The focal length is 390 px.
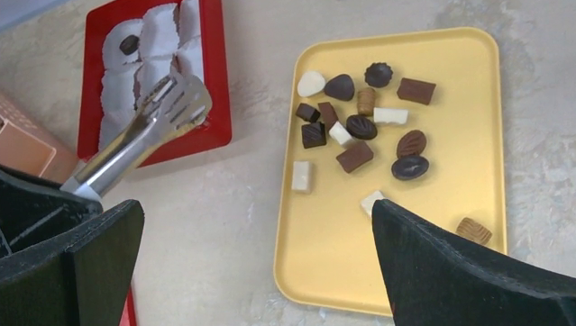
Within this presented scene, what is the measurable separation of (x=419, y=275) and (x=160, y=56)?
54.1 centimetres

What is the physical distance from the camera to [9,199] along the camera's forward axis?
253mm

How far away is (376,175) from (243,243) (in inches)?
6.69

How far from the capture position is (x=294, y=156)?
466 mm

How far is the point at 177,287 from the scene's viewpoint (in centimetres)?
46.5

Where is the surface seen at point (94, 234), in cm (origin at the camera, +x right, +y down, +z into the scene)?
(-5.3, 2.0, 10.3)

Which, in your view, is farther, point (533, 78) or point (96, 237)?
point (533, 78)

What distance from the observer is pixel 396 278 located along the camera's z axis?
127 mm

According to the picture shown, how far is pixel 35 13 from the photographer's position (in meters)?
0.738

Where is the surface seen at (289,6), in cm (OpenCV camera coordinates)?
(0.1, -21.3, 53.5)

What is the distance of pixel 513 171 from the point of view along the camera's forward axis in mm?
392

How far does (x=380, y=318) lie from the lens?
0.389 m

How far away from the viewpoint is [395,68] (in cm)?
45.9

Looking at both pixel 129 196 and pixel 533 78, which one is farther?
pixel 129 196

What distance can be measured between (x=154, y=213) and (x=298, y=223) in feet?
0.653

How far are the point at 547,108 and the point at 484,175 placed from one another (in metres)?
0.090

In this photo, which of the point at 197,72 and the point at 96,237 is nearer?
the point at 96,237

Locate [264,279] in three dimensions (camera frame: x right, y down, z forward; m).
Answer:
(-0.027, 0.131, 0.436)

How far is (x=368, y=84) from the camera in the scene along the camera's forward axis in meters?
0.449

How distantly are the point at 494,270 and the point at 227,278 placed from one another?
1.311ft

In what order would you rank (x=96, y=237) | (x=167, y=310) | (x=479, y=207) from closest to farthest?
(x=96, y=237) < (x=479, y=207) < (x=167, y=310)

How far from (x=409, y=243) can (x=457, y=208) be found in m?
0.309

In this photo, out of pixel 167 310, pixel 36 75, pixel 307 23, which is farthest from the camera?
pixel 36 75
